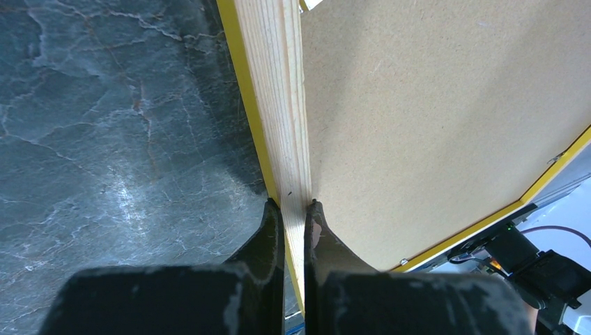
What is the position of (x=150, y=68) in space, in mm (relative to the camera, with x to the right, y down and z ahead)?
(-42, -28, 83)

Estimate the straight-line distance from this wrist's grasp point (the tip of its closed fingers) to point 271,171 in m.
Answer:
0.036

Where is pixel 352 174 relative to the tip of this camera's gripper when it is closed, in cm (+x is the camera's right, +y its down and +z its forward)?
(3.1, -1.5, 1.7)

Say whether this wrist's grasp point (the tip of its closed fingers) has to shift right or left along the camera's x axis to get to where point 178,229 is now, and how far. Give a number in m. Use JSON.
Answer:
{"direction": "left", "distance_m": 0.055}

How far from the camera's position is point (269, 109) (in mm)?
100

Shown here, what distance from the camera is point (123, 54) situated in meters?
0.078

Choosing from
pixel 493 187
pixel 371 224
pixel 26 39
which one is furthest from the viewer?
pixel 493 187

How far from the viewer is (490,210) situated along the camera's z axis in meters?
0.368

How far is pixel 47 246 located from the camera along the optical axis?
4.42 inches

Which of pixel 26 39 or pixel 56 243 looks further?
pixel 56 243

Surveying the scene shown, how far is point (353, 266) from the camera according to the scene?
75 millimetres

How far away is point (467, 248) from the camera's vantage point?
513 mm

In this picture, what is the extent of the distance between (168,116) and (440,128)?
0.145 meters

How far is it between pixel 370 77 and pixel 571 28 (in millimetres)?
131

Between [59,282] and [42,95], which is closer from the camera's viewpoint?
[42,95]

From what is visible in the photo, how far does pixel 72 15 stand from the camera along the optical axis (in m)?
0.068

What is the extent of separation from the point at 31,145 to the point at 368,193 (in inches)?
6.34

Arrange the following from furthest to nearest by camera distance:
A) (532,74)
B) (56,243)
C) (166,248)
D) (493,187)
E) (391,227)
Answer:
(493,187) > (391,227) > (532,74) > (166,248) > (56,243)

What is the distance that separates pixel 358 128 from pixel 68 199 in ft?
0.380

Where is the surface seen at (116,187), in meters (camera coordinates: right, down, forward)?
(-0.066, 0.007, 0.107)

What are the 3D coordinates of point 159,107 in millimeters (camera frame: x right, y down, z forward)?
(-43, -19, 92)

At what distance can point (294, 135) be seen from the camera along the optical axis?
0.110 m

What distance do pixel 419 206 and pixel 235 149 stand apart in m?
0.182

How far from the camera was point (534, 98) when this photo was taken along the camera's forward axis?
201mm

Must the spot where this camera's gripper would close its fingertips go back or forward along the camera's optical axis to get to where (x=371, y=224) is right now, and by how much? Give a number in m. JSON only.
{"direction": "forward", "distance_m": 0.079}

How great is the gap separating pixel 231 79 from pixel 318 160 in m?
0.061

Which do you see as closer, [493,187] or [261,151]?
[261,151]
